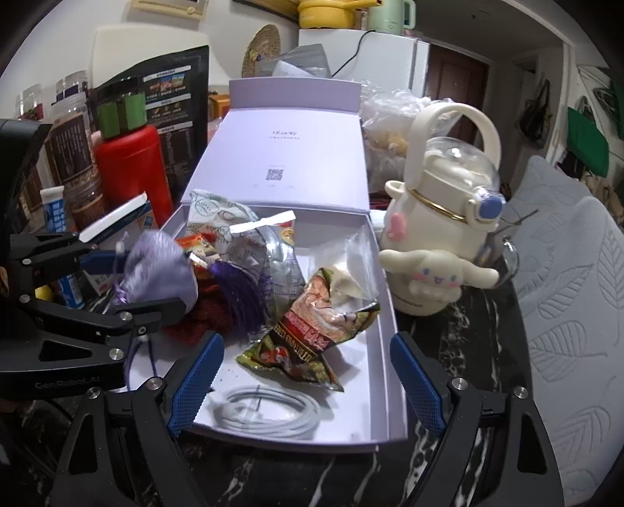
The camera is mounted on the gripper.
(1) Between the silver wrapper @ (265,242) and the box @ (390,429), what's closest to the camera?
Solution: the box
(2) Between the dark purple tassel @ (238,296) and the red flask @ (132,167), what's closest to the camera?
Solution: the dark purple tassel
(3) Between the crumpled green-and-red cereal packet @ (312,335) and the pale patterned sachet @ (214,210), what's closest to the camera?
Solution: the crumpled green-and-red cereal packet
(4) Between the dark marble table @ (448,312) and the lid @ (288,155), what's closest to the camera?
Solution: the dark marble table
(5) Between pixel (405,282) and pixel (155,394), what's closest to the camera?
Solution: pixel (155,394)
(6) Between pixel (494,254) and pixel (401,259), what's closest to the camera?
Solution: pixel (401,259)
